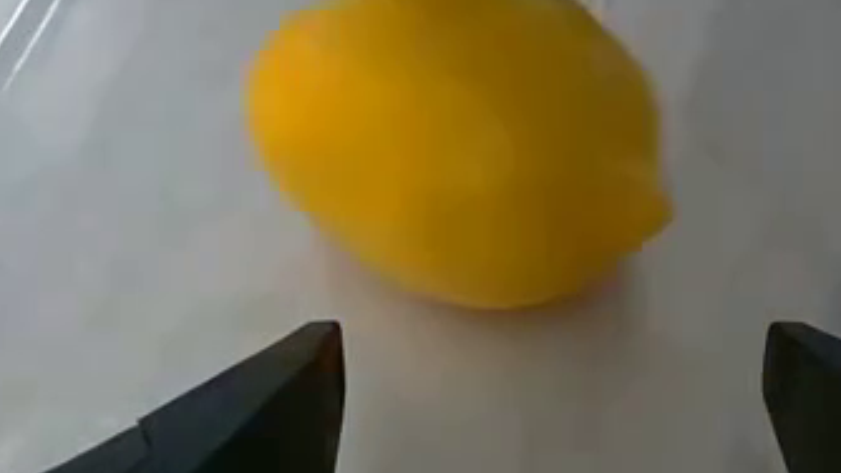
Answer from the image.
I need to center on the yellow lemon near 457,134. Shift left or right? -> I'd say left.
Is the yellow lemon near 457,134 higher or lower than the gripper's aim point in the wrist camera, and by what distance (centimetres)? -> Estimate: 3.0 centimeters up.
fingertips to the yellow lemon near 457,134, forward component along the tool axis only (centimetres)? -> 1.3 centimeters in the pointing direction.
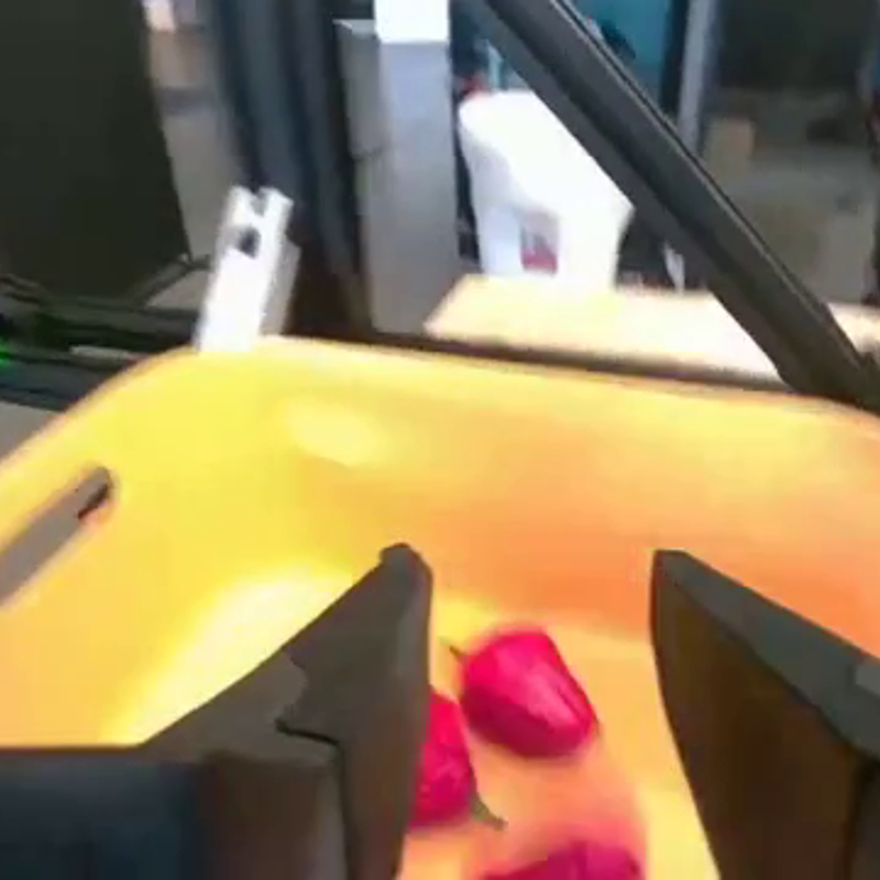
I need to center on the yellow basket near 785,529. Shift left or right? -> I'd say right.
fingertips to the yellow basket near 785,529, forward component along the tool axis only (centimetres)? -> 7.7 centimeters in the pointing direction.
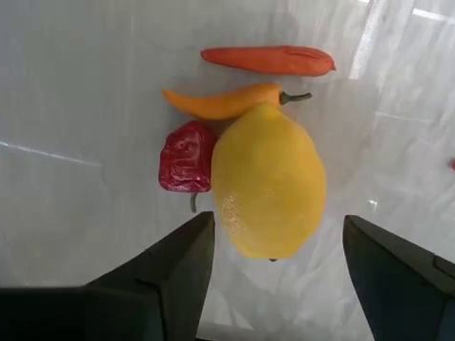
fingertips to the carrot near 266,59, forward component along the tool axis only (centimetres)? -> 4.1 centimeters in the pointing direction.
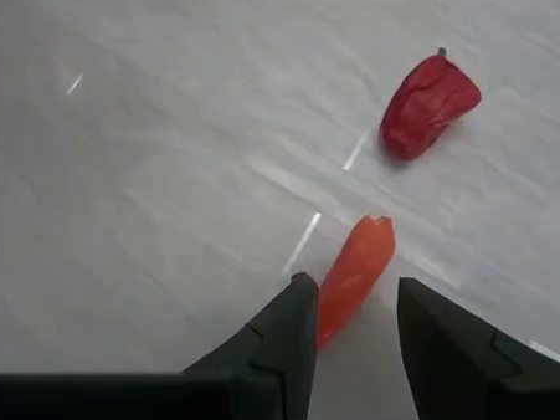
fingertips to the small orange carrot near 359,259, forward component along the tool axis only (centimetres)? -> 1.7 centimeters in the pointing direction.
